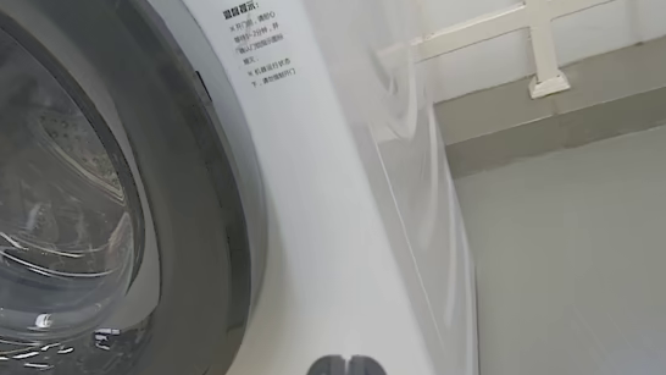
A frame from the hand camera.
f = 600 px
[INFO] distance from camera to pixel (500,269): 86.2 centimeters
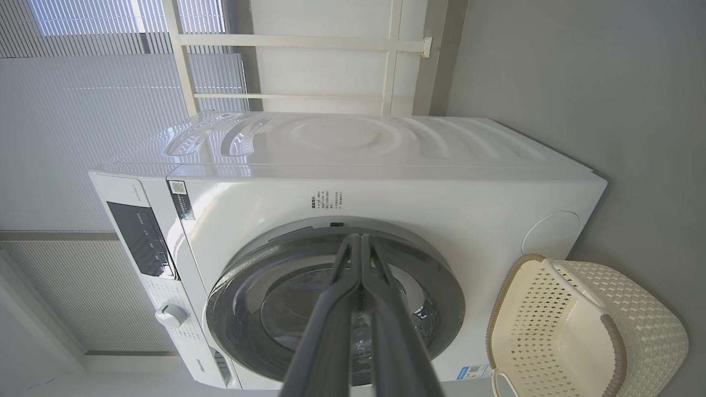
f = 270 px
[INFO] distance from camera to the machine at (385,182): 38.6 centimeters
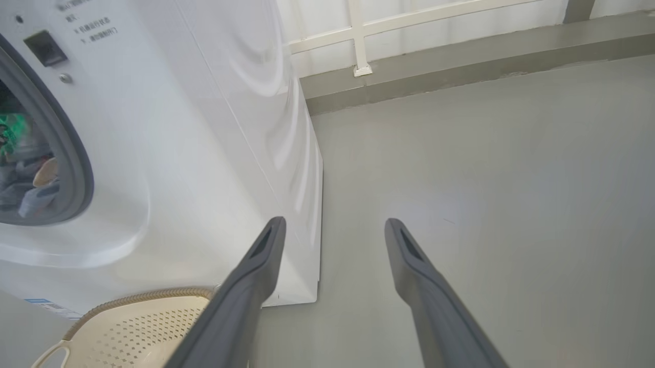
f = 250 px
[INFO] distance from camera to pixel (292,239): 34.2 centimeters
